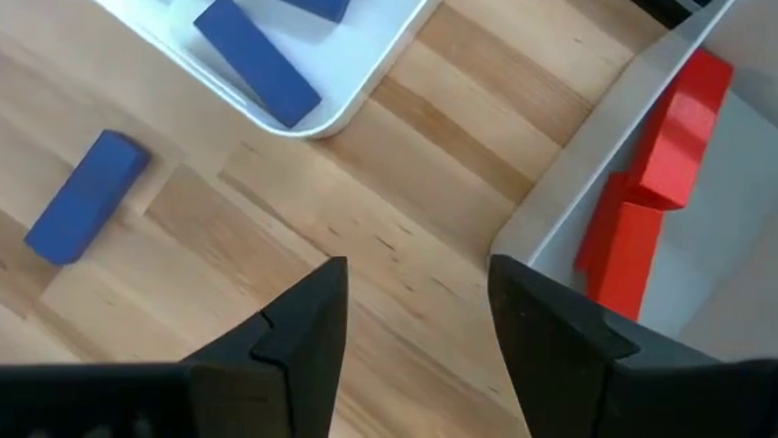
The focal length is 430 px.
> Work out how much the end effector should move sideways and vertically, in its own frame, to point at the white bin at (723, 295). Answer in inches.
Move 7.7 inches right and 3.6 inches down.
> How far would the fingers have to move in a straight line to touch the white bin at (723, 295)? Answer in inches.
I estimate 9.8 inches.
